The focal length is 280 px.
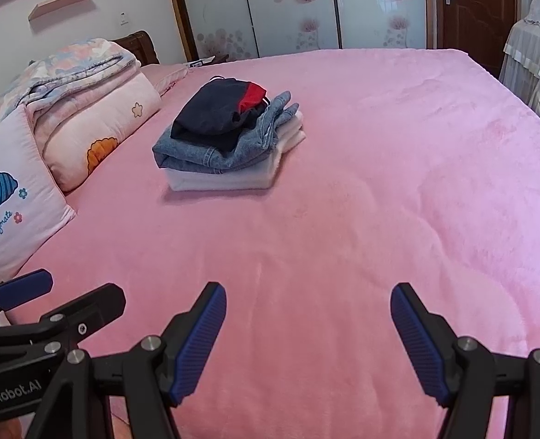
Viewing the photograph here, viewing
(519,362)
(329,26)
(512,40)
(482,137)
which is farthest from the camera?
(329,26)

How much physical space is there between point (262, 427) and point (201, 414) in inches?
3.07

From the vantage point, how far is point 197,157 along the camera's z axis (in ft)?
1.738

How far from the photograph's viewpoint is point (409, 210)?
1.398 feet

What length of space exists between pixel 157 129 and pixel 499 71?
3.164 m

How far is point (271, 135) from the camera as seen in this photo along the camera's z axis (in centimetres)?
52.6

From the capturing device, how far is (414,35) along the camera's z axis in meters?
1.617

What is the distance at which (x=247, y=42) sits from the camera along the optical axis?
208.6 cm

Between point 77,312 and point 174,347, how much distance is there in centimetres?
6.2

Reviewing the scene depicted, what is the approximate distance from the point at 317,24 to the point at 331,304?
2.208m

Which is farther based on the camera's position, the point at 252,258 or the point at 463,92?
the point at 463,92

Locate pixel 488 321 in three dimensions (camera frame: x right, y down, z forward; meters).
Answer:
(0.267, 0.134, 0.258)

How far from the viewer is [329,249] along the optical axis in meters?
0.413

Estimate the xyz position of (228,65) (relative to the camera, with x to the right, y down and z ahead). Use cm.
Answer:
(-29.0, -95.3, 156.8)

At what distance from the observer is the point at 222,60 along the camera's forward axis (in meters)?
2.088

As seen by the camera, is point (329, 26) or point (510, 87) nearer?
point (510, 87)

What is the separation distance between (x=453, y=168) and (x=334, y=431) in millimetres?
502

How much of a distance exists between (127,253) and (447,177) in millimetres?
641

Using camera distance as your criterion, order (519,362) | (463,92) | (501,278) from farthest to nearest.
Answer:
(463,92) → (501,278) → (519,362)

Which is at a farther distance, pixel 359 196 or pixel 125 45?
pixel 125 45

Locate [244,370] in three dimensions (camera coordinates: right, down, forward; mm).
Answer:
(-37, 185, 311)

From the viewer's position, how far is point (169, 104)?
1194 mm

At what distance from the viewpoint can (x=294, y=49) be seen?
2023 mm
